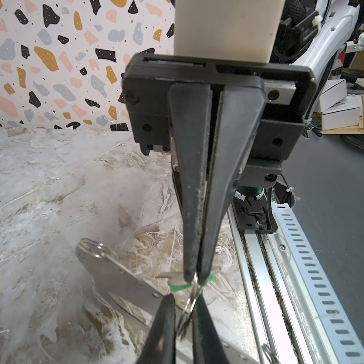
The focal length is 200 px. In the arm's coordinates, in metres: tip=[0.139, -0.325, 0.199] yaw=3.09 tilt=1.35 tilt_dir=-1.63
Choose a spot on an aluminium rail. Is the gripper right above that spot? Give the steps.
Aluminium rail: pixel (260, 252)
Going straight down, the gripper lands at: (185, 304)
Offset right in the picture: about 0.131 m
Offset up in the picture: about 0.158 m
Picture right, in the arm's axes = (cos(yaw), sin(yaw)) = (cos(3.09), sin(3.09)) = (-0.999, 0.052)
Picture up, in the arm's axes = (-sin(yaw), cos(yaw)) = (-0.052, -0.999)
Move = offset right * picture right + offset up * picture up = 0.131 * (-0.999, 0.052) + 0.158 * (-0.052, -0.999) = (-0.139, -0.151) m
New position = tip + move = (0.139, -0.325) + (-0.139, -0.151) = (0.000, -0.476) m
Length of the move = sqrt((-0.139)^2 + (-0.151)^2) = 0.205 m
Lined up (within 0.02 m)? 0.205 >= 0.02, so no
